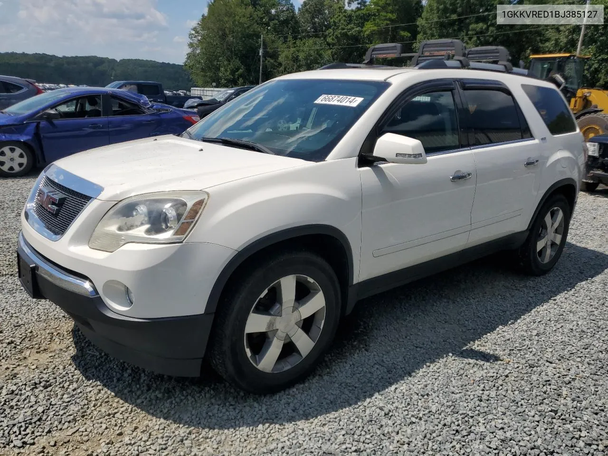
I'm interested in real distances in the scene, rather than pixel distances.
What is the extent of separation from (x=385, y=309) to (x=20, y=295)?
2780 mm

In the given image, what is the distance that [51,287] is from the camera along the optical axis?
2506 mm

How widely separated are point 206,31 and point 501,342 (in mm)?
71025

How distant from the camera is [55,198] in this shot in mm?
2654

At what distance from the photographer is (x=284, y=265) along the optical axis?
2.57m

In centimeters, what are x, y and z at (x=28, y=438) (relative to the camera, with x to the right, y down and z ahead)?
(-129, 98, 233)

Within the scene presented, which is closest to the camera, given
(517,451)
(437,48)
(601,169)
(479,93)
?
(517,451)

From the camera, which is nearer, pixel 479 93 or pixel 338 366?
pixel 338 366

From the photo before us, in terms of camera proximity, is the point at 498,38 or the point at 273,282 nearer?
the point at 273,282

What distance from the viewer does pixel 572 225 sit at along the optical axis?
6844mm

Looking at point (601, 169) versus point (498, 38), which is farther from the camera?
point (498, 38)

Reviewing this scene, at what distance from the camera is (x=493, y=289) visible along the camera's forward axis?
4398 millimetres

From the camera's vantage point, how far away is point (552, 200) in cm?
452

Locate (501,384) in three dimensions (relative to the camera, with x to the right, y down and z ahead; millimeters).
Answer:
(1168, 922, 2943)

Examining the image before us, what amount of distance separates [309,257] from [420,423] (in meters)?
1.03

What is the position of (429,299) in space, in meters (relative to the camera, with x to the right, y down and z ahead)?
(1.03, 0.59, 4.10)

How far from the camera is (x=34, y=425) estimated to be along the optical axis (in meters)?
2.42

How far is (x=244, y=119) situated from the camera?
356 centimetres

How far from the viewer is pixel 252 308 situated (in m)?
2.53

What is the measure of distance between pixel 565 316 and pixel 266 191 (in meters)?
2.77

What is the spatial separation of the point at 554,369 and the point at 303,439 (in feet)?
5.69

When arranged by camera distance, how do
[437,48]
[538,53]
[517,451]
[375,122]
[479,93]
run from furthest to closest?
1. [538,53]
2. [437,48]
3. [479,93]
4. [375,122]
5. [517,451]

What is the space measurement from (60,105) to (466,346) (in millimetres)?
7799
